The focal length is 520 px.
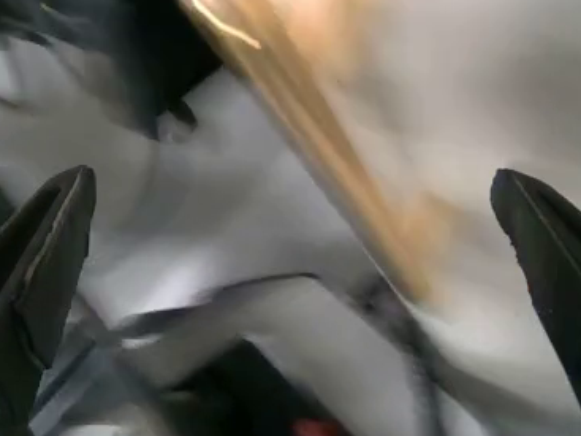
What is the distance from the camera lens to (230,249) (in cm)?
94.1

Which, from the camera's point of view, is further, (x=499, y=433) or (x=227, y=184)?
(x=227, y=184)

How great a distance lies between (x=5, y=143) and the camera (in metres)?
0.634

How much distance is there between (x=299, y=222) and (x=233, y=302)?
0.295 meters

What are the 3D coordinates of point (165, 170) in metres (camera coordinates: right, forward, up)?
(-0.194, 0.795, 0.074)

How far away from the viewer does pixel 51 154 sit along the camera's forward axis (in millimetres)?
677

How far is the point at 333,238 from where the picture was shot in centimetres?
86.3

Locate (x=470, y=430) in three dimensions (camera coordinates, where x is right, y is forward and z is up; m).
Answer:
(0.205, 0.613, -0.242)

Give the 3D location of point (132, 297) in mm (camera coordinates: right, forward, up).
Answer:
(-289, 937, -144)

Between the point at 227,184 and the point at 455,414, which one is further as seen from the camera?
the point at 227,184

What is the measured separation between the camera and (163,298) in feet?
3.078

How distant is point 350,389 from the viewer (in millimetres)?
597

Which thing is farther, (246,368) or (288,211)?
(288,211)

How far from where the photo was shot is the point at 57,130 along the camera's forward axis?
66.1 cm

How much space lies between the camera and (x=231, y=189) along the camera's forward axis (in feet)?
2.933

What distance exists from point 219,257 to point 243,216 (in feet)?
0.284

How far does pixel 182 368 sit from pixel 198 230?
0.369 meters

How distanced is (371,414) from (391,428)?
26mm

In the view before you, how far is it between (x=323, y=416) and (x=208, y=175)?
42.4 cm

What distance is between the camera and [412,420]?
591 millimetres

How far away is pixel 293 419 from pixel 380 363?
0.117 m
